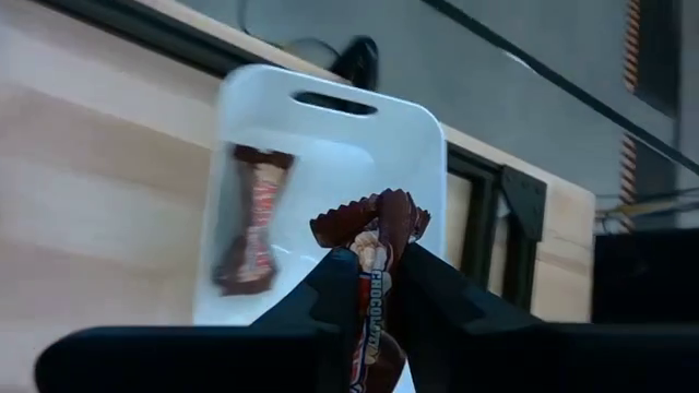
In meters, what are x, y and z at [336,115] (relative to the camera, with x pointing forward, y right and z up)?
(0.233, -0.008, 0.054)

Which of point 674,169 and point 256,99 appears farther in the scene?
point 674,169

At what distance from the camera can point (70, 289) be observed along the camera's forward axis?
0.205 meters

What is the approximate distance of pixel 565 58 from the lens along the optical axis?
1902 millimetres

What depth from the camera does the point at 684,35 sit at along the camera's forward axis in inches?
97.65

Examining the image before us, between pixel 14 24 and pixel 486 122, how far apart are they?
5.347ft

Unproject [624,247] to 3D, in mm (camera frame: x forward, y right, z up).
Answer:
(897, 710, -130)

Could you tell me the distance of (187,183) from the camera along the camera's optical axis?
0.239 metres

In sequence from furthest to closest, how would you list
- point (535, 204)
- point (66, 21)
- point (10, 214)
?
point (535, 204) → point (66, 21) → point (10, 214)

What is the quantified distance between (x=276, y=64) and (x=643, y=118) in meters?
2.667

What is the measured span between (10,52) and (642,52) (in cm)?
302.5

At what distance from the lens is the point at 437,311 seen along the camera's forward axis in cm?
6.8

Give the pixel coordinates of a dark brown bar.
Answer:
(370, 223)

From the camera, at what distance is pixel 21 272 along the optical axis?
197 mm

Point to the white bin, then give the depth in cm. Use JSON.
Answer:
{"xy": [329, 142], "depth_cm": 26.9}

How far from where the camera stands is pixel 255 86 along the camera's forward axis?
18.9cm

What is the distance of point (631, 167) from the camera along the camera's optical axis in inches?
79.64

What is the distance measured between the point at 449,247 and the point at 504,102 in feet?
5.133

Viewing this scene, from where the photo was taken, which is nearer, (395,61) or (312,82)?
(312,82)
